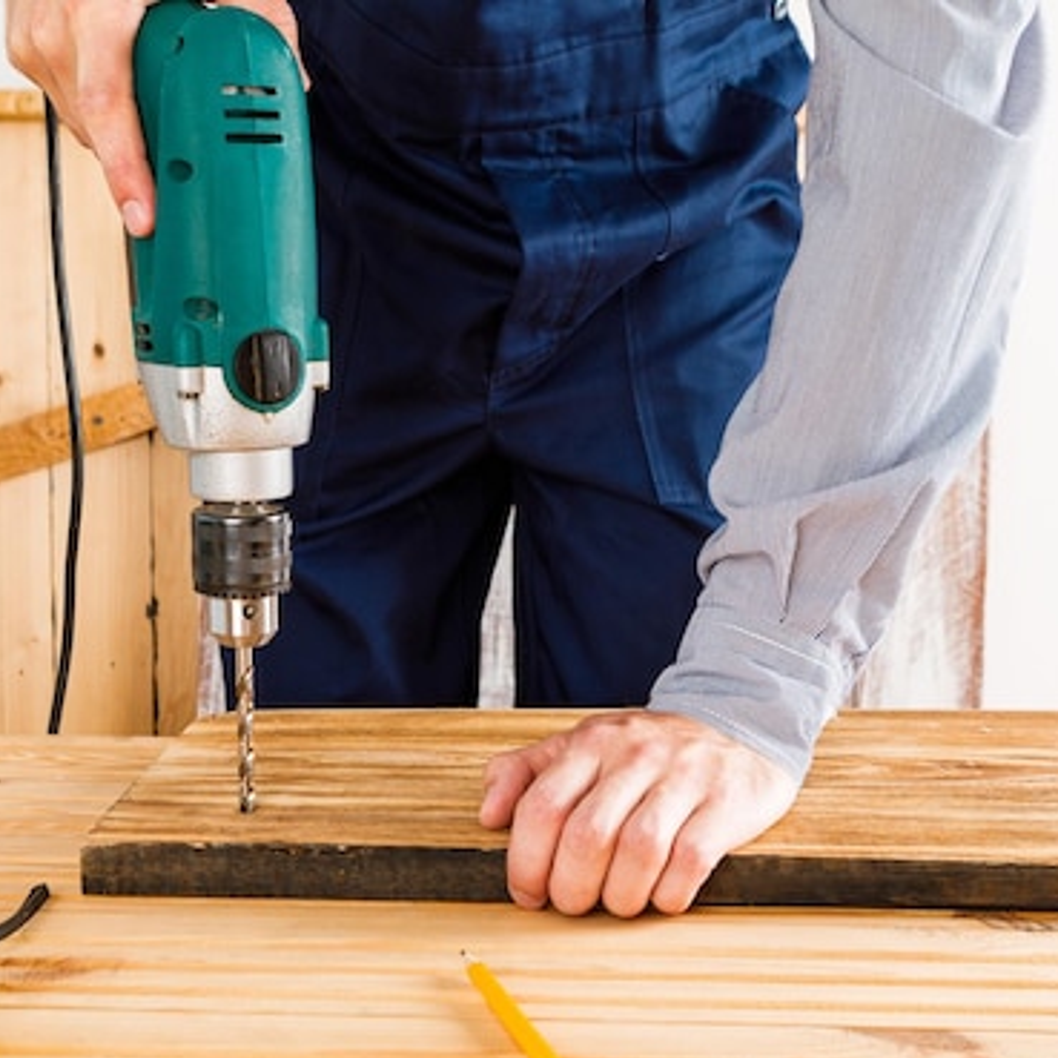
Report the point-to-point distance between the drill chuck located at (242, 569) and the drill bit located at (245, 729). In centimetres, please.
8.7 centimetres.
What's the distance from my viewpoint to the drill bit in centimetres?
103.4 centimetres.
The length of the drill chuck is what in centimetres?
5.9 centimetres.
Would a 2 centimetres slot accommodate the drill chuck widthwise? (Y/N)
N.
